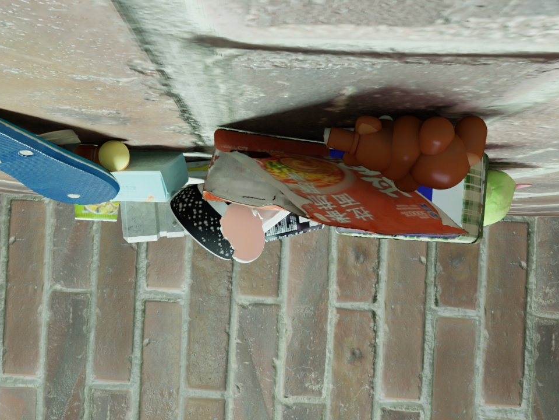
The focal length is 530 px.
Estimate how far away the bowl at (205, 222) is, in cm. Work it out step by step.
Edge pixels: (179, 191), (231, 259)
True size across the view: about 12.2 cm
Size in pixels = sqrt((231 - 179)^2 + (259 - 191)^2) = 86 px
Distance from the camera = focal length * true size / size in pixels = 530 * 12.2 / 86 = 75.2 cm
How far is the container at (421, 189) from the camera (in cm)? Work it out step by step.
Edge pixels: (328, 150), (432, 195)
True size across the view: about 13.7 cm
Size in pixels = sqrt((432 - 328)^2 + (195 - 150)^2) = 113 px
Distance from the camera = focal length * true size / size in pixels = 530 * 13.7 / 113 = 64.3 cm
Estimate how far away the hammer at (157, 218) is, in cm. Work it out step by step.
Edge pixels: (122, 235), (186, 230)
True size across the view: about 11.9 cm
Size in pixels = sqrt((186 - 122)^2 + (235 - 230)^2) = 64 px
Distance from the camera = focal length * true size / size in pixels = 530 * 11.9 / 64 = 98.5 cm
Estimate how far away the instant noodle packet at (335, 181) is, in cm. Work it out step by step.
Edge pixels: (209, 173), (467, 232)
True size across the view: about 26.1 cm
Size in pixels = sqrt((467 - 209)^2 + (232 - 173)^2) = 265 px
Distance from the camera = focal length * true size / size in pixels = 530 * 26.1 / 265 = 52.2 cm
